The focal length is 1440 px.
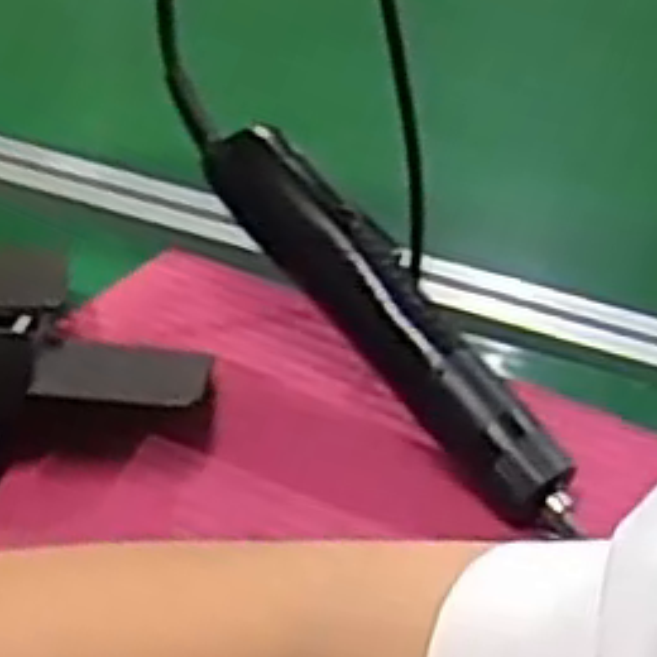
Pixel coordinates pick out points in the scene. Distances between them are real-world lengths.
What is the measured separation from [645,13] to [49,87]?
655 millimetres

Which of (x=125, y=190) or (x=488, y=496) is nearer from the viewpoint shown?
(x=488, y=496)

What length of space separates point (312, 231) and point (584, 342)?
0.155 metres

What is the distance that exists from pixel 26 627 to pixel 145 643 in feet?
0.092

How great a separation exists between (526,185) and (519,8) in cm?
27.0

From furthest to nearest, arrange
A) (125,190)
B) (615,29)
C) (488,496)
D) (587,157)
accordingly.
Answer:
(587,157) > (615,29) > (125,190) > (488,496)

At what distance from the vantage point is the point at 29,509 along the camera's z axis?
514mm

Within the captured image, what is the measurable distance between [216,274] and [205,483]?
148 millimetres

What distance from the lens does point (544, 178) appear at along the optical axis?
1.512m

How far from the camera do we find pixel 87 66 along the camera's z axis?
1.555 metres

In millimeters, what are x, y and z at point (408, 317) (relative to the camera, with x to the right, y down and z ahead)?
(30, -4, 544)

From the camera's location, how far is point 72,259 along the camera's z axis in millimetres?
658

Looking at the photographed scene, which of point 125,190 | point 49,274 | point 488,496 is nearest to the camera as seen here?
point 488,496

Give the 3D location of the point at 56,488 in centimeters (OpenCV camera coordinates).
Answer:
(-9.7, 5.8, 52.4)

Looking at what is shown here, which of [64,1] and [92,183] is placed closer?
[92,183]

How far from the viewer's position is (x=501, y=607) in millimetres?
298

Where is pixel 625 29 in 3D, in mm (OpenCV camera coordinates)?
(272, -275, 1309)

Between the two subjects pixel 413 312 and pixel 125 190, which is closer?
pixel 413 312

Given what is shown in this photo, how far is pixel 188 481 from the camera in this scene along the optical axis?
0.533m

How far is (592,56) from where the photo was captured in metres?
1.342

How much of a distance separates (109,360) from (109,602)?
215mm

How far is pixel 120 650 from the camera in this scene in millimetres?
335

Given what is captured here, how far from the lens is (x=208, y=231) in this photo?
711 mm
